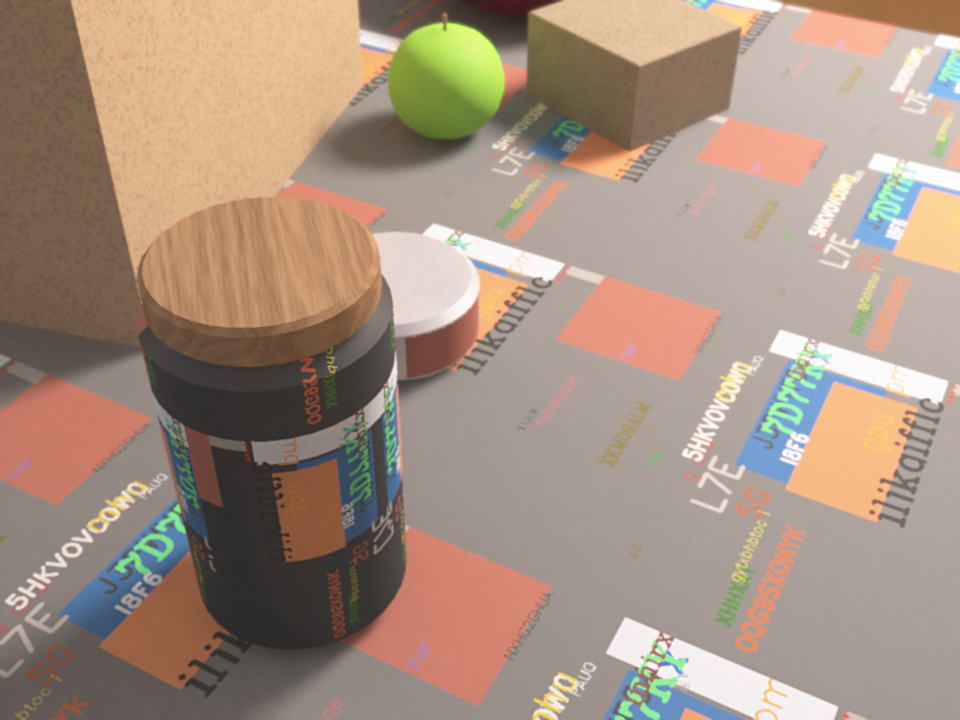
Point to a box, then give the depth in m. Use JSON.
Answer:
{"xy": [631, 65], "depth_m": 0.681}

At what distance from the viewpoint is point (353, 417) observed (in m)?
0.361

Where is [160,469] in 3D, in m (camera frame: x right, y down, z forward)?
(-0.141, 0.048, 0.499)

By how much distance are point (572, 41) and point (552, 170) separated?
8.7 cm

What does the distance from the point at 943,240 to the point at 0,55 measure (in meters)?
0.495

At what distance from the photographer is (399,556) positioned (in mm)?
431

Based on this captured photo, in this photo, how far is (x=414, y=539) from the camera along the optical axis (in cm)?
46.9

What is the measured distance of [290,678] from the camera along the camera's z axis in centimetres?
41.7

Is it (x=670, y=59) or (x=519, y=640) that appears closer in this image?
(x=519, y=640)

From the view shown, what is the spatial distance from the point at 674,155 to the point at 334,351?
422 mm

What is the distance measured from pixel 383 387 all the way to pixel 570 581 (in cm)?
13.2

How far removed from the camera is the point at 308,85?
27.23 inches

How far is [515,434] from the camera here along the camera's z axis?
0.517 m

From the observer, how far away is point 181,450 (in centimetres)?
36.8

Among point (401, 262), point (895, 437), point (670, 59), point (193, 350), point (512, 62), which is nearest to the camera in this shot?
point (193, 350)

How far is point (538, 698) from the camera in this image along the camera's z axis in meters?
0.411

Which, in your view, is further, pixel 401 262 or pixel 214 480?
pixel 401 262

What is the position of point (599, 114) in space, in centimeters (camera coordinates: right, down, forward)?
(7.6, -15.6, 72.2)
